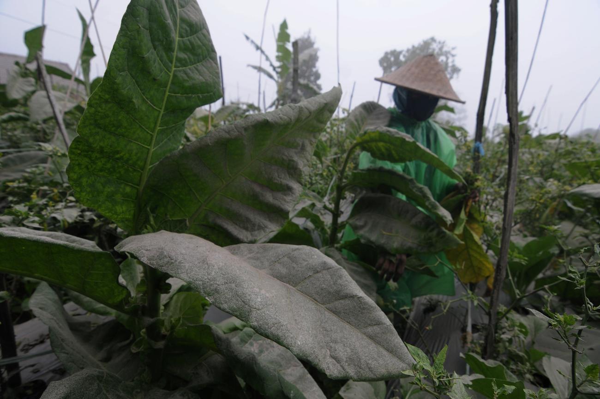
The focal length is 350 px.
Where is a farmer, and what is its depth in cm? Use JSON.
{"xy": [431, 136], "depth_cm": 170.3}
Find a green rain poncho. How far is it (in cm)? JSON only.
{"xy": [437, 190], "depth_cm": 165.0}
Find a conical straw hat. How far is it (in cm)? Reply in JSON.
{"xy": [423, 78], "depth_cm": 155.2}
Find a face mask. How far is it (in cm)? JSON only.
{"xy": [414, 104], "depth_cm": 158.1}
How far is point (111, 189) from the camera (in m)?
0.792
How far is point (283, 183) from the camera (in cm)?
86.2
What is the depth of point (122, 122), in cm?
74.3
